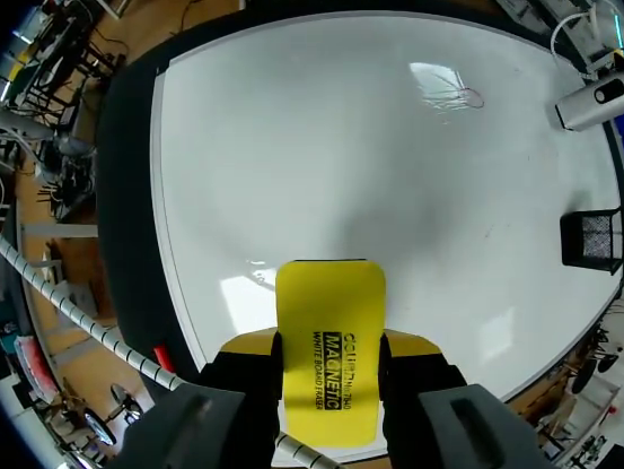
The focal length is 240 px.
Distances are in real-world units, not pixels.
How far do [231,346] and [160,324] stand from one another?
0.702ft

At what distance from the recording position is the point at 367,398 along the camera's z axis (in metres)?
0.090

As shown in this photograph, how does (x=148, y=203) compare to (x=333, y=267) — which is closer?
(x=333, y=267)

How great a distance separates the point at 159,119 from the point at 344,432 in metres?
0.338

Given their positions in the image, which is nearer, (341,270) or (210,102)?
(341,270)

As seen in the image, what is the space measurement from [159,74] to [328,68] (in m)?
0.235

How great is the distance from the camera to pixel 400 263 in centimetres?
20.8

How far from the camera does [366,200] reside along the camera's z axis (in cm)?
20.9

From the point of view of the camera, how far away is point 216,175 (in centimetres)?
21.7

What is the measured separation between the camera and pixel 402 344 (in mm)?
83

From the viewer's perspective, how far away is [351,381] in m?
0.091

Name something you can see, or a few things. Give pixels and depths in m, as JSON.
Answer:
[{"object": "eraser", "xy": [331, 327], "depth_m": 0.096}]

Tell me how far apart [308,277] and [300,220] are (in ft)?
0.385

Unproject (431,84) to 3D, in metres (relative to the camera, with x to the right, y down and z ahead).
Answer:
(0.131, -0.170, 0.204)

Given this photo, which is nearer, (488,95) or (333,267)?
(333,267)

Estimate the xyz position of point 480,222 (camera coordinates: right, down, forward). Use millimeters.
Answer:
(174, -12, 202)

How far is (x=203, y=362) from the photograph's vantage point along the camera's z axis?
0.727ft

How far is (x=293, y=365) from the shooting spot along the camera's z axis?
3.73 inches
